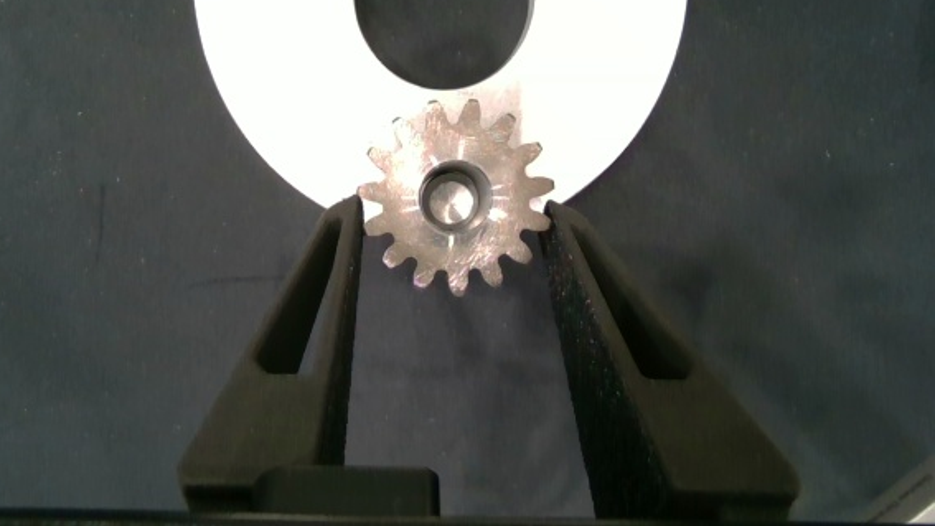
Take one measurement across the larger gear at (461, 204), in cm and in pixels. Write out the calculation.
Real size: about 3.6 cm
Edges: (422, 130), (501, 280)
Size in the image = sqrt((501 - 422)^2 + (280 - 130)^2) = 170 px
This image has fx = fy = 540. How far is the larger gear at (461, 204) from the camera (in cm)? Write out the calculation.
Distance = focal length * real size / size in the image = 540 * 3.6 / 170 = 11.4 cm
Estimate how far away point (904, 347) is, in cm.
19.0
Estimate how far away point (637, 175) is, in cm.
17.2
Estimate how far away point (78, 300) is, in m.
0.172
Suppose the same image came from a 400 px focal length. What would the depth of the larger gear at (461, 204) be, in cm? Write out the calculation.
Distance = focal length * real size / size in the image = 400 * 3.6 / 170 = 8.5 cm
